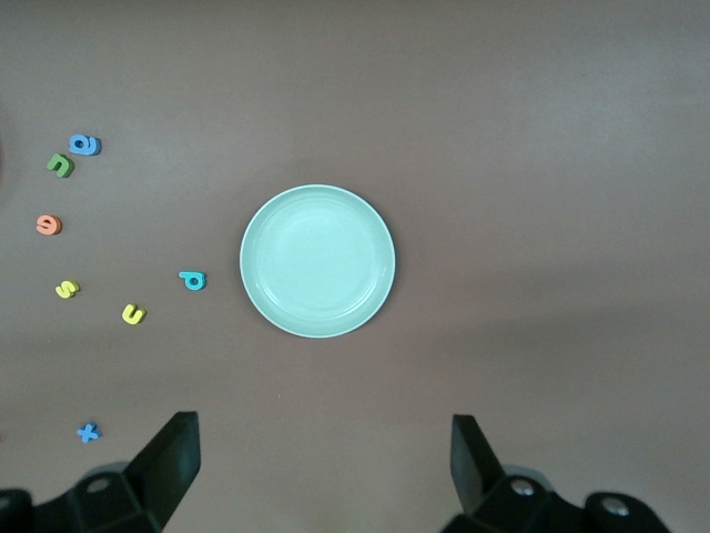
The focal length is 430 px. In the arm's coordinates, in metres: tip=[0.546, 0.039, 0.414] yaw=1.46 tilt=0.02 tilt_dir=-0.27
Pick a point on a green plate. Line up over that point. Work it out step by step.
Green plate: pixel (316, 255)
Where the gripper would land: (347, 270)
Error right in the picture ≈ -0.041 m
Error up in the picture ≈ 0.021 m
Picture right, in the arm's axes = (cos(yaw), sin(yaw)) = (cos(1.46), sin(1.46)) = (0.111, 0.994)
Picture up, in the arm's axes = (-sin(yaw), cos(yaw)) = (-0.994, 0.111)
Move = error right × picture right + error up × picture up = -0.041 × (0.111, 0.994) + 0.021 × (-0.994, 0.111) = (-0.025, -0.038) m
Target = tip + move = (0.546, 0.039) + (-0.025, -0.038) = (0.521, 0.001) m
Distance to move = √((-0.025)² + (-0.038)²) = 0.045 m
Already lined up (within 0.02 m)? 0.045 ≥ 0.02, so no
